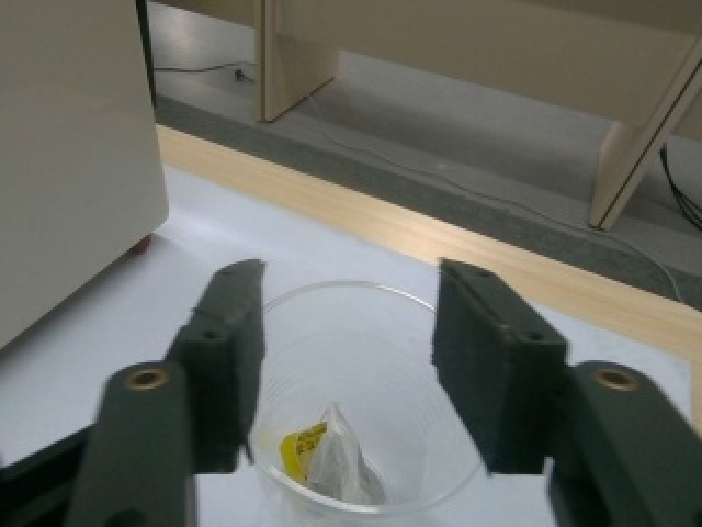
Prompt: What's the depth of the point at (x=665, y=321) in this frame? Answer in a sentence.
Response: The depth is 32.2 centimeters.

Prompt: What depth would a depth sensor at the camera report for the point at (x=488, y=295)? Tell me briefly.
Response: Around 8.8 centimeters.

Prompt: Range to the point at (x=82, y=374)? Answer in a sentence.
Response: The depth is 21.6 centimeters.

